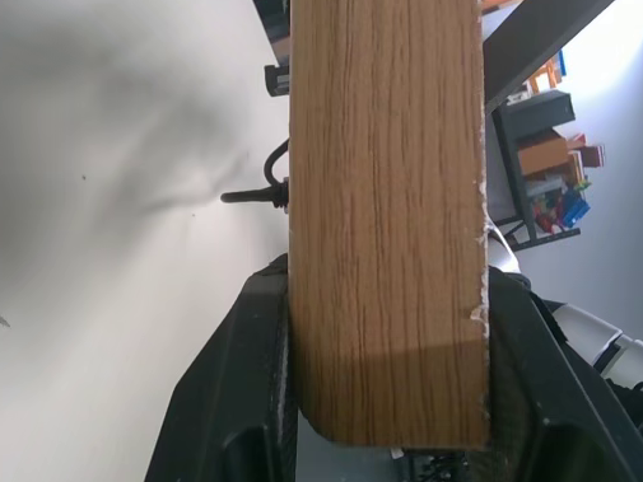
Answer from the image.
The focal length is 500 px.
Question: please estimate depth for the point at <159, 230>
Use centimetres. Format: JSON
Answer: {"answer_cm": 25.8}

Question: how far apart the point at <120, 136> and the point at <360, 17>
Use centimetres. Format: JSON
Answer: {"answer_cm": 19.9}

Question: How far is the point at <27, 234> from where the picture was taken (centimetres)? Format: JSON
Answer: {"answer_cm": 18.1}

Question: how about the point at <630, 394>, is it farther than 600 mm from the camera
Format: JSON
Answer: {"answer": false}

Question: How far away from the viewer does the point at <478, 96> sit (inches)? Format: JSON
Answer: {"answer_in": 3.0}

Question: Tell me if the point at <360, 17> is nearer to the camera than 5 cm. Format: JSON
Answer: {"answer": false}

